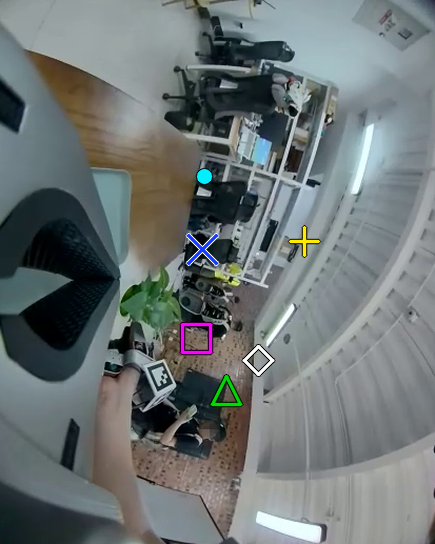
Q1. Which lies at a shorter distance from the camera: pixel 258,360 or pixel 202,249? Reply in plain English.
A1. Looking at pixel 258,360 and pixel 202,249, the camera sits closer to pixel 202,249.

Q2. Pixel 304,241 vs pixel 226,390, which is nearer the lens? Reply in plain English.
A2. In the depth comparison of pixel 304,241 and pixel 226,390, the closer one is pixel 226,390.

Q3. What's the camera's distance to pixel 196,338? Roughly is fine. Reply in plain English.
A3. Seen from the camera, pixel 196,338 lies at a depth of 3.8 m.

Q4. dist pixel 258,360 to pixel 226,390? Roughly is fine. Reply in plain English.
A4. The distance from pixel 258,360 to pixel 226,390 is 1.3 m.

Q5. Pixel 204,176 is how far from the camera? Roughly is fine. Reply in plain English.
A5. In this image, the depth of pixel 204,176 is roughly 1.8 m.

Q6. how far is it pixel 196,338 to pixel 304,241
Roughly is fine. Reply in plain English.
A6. A straight line from pixel 196,338 to pixel 304,241 would be 3.5 m long.

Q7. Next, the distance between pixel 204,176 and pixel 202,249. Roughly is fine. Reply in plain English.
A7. The distance separating pixel 204,176 and pixel 202,249 is roughly 1.3 m.

